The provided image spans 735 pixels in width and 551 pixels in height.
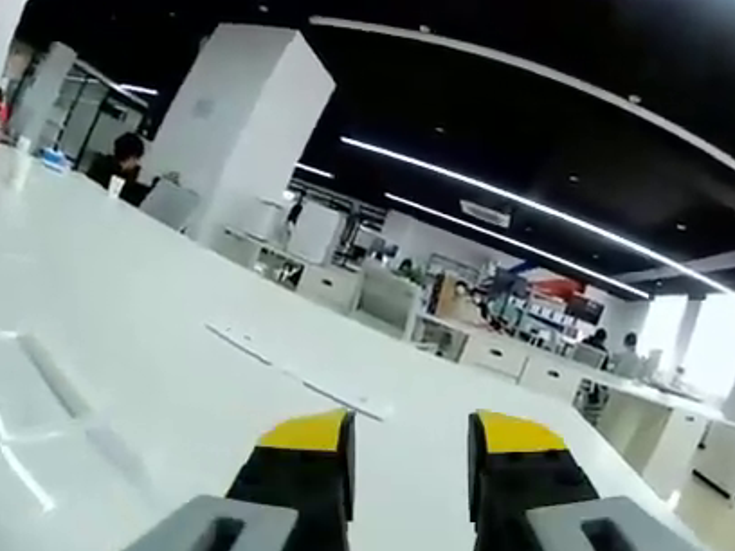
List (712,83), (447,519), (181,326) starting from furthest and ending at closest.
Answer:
1. (712,83)
2. (181,326)
3. (447,519)

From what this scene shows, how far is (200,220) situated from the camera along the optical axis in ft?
9.728

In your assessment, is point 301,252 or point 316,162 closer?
point 301,252

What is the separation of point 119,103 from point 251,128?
2955mm

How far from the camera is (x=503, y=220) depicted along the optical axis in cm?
457.8

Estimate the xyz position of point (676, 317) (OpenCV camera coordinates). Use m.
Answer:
(4.473, 0.721, 4.211)

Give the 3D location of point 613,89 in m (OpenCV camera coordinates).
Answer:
(1.862, -1.426, 2.216)

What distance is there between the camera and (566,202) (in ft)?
13.961

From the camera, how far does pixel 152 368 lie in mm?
343

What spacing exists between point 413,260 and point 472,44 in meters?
3.027

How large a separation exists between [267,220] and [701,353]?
592.4 cm

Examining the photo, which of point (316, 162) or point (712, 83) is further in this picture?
point (316, 162)

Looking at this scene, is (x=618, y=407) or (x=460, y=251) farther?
(x=460, y=251)

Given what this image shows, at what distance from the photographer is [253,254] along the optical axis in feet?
11.537

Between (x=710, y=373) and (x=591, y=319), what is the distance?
2.093 meters

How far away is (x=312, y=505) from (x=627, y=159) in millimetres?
3921

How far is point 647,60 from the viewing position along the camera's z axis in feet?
5.758

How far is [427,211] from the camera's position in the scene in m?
4.939

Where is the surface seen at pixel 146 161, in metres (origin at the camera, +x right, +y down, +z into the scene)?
(-2.226, -1.076, 3.205)

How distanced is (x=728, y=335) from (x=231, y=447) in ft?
19.378

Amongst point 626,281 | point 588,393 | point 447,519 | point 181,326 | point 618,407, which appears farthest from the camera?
point 626,281

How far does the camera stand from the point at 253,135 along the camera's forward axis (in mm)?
3103

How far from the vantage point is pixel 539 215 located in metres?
4.560
